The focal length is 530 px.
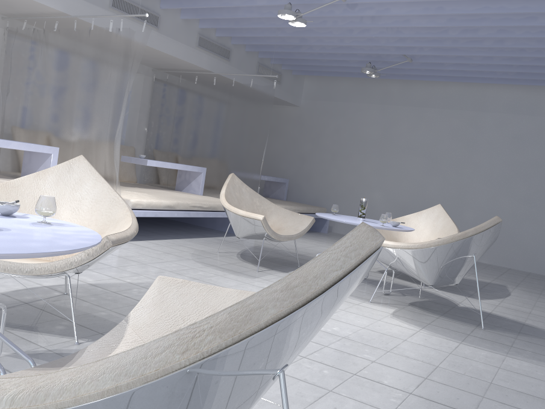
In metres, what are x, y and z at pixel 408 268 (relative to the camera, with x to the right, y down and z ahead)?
(0.93, 0.44, 3.65)

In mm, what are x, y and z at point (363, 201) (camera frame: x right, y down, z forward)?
(759, -25, 4448)

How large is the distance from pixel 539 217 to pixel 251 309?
7441 millimetres

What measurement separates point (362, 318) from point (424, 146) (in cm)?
527

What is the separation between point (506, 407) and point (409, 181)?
20.2 ft

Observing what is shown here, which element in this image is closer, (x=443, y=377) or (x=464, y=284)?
(x=443, y=377)

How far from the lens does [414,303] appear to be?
13.3ft

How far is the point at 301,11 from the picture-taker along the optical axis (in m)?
5.49

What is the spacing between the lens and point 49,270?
216 cm

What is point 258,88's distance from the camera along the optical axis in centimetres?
654

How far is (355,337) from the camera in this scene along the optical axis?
291cm

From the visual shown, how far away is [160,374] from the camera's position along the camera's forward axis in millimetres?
701

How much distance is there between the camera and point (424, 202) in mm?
8030

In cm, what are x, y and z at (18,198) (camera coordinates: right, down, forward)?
(-126, -3, 266)

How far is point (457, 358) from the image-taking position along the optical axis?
2801mm

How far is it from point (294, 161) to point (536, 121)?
378 centimetres

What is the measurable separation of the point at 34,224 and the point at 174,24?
5.01m

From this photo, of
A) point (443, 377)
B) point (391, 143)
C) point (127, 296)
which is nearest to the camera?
point (443, 377)

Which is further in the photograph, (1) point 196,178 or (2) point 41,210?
(1) point 196,178

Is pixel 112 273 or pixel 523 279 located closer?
pixel 112 273

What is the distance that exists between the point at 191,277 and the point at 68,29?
277 centimetres

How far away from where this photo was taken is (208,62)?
686cm

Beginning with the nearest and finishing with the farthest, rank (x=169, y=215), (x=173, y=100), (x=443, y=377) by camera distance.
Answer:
(x=443, y=377)
(x=169, y=215)
(x=173, y=100)
